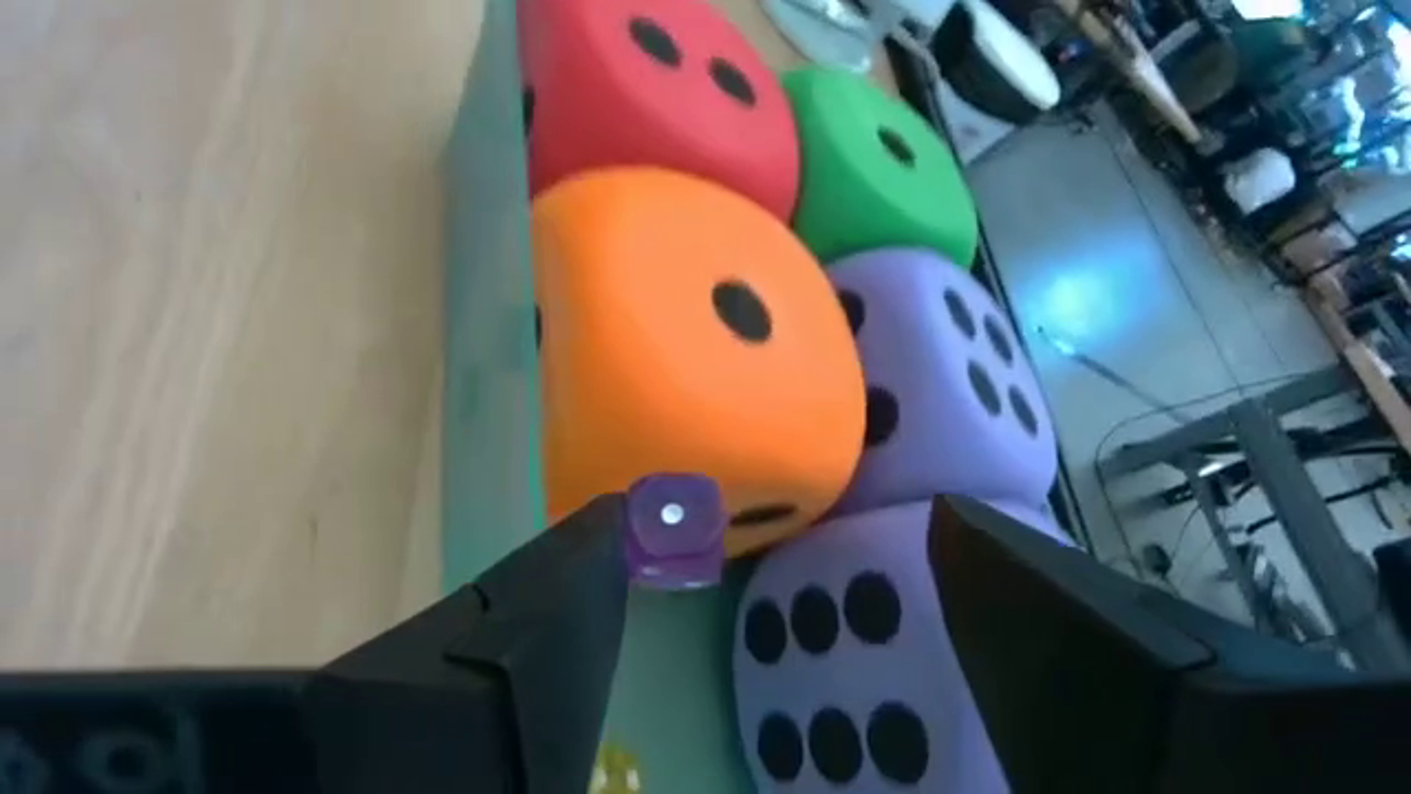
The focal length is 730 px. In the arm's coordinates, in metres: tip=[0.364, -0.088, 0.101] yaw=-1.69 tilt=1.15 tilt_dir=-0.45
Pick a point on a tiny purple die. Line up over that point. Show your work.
Tiny purple die: at (671, 532)
Going straight down, the gripper lands at: (513, 694)
Gap right in the image ≈ -0.017 m, ignoring height (the point only appears right of the landing spot because of the viewpoint)
Gap up in the image ≈ -0.004 m
Image right, in the arm's axes = (cos(yaw), sin(yaw)) = (cos(-1.69), sin(-1.69)) = (-0.119, -0.993)
Image up, in the arm's axes = (-sin(yaw), cos(yaw)) = (0.993, -0.119)
Move = gap right · image right + gap up · image up = -0.017 · (-0.119, -0.993) + (-0.004) · (0.993, -0.119) = (-0.002, 0.017) m
Target = tip + move = (0.364, -0.088) + (-0.002, 0.017) = (0.362, -0.071) m
Length of the move = √((-0.002)² + 0.017²) = 0.017 m
Lined up before the move (within 0.02 m)? 0.017 < 0.02, so yes
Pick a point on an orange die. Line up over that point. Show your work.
Orange die: at (695, 331)
Going straight down, the gripper lands at: (513, 694)
Gap right in the image ≈ -0.004 m
Gap up in the image ≈ 0.054 m
Image right, in the arm's axes = (cos(yaw), sin(yaw)) = (cos(-1.69), sin(-1.69)) = (-0.119, -0.993)
Image up, in the arm's axes = (-sin(yaw), cos(yaw)) = (0.993, -0.119)
Move = gap right · image right + gap up · image up = -0.004 · (-0.119, -0.993) + 0.054 · (0.993, -0.119) = (0.054, -0.002) m
Target = tip + move = (0.364, -0.088) + (0.054, -0.002) = (0.418, -0.090) m
Length of the move = √(0.054² + (-0.002)²) = 0.054 m
Lined up before the move (within 0.02 m)? 0.054 ≥ 0.02, so no
